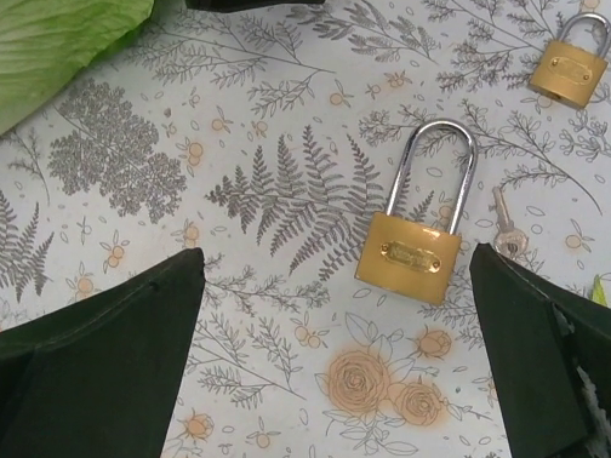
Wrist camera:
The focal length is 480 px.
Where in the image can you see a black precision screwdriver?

Can't see any black precision screwdriver.

